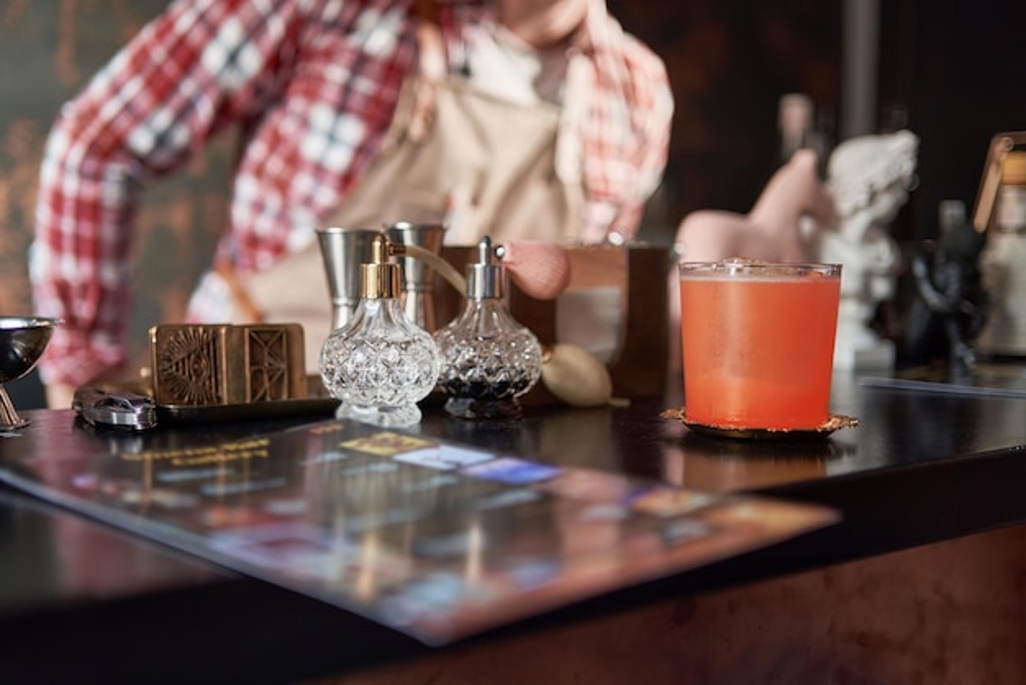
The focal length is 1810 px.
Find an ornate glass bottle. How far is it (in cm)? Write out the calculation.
Position in the image: (379, 351)
Edges: (379, 236), (381, 425)
Size in the image = sqrt((381 - 379)**2 + (425 - 236)**2) = 189 px
True size ~ 11.2 cm
Depth = focal length * true size / size in the image = 1810 * 11.2 / 189 = 107.3 cm
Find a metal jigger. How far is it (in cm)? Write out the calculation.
Position in the image: (418, 269)
Edges: (415, 223), (425, 330)
Size in the image = sqrt((425 - 415)**2 + (330 - 223)**2) = 107 px
True size ~ 7.0 cm
Depth = focal length * true size / size in the image = 1810 * 7.0 / 107 = 118.4 cm
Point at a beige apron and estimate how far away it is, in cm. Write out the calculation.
Position in the image: (438, 184)
Edges: (235, 308), (569, 108)
Size in the image = sqrt((569 - 235)**2 + (308 - 108)**2) = 389 px
True size ~ 37.0 cm
Depth = focal length * true size / size in the image = 1810 * 37.0 / 389 = 172.2 cm
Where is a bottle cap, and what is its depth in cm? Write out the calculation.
Position in the image: (381, 272)
Edges: (379, 299), (381, 235)
Size in the image = sqrt((381 - 379)**2 + (299 - 235)**2) = 64 px
True size ~ 3.8 cm
Depth = focal length * true size / size in the image = 1810 * 3.8 / 64 = 107.5 cm
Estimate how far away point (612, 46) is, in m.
1.86
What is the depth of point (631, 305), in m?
1.29
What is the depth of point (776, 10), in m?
2.12
